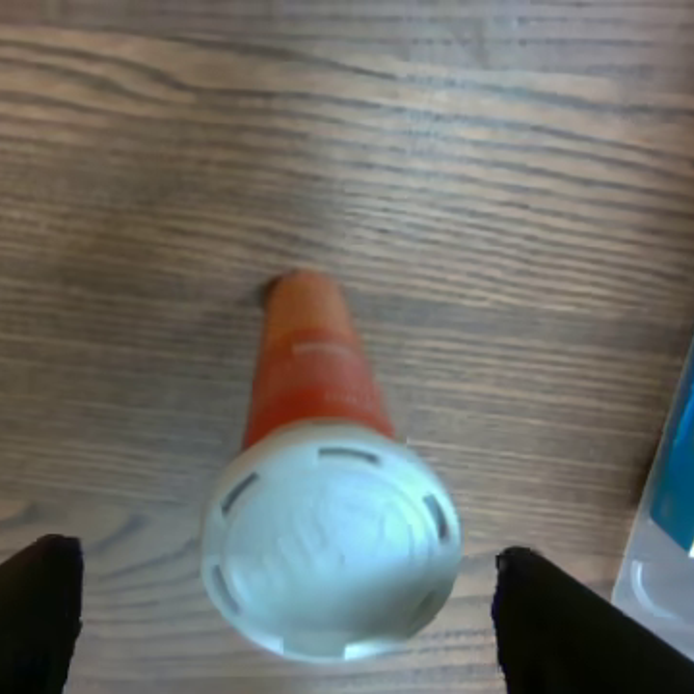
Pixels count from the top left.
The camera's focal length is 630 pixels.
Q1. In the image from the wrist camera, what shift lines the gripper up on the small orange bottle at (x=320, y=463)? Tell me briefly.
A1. Shift it 0.2 inches to the right and 1.0 inches up.

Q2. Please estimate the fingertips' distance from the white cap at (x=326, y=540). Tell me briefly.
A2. 0.7 inches from the fingertips.

